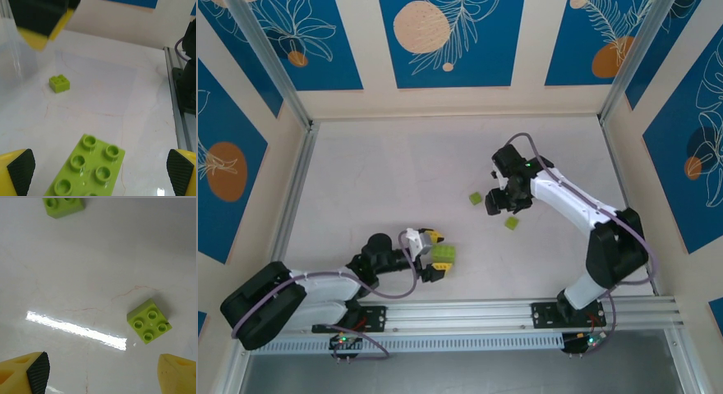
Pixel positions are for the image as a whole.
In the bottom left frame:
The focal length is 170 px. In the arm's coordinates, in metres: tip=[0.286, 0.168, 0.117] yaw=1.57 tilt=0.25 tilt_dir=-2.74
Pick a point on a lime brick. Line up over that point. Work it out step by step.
Lime brick: at (149, 321)
Going straight down, the gripper lands at: (111, 308)
Gap right in the image ≈ 0.038 m
Gap up in the image ≈ -0.006 m
Image right, in the arm's axes = (cos(yaw), sin(yaw)) = (cos(1.57), sin(1.57)) = (0.001, 1.000)
Image up, in the arm's axes = (-sin(yaw), cos(yaw)) = (-1.000, 0.001)
Move = gap right * image right + gap up * image up = 0.038 * (0.001, 1.000) + (-0.006) * (-1.000, 0.001) = (0.006, 0.038) m
Goal = tip + move = (0.286, 0.168) + (0.006, 0.038) = (0.292, 0.206) m
Length of the move = sqrt(0.006^2 + 0.038^2) = 0.038 m
Lined up before the move (within 0.02 m)? 0.038 >= 0.02, so no
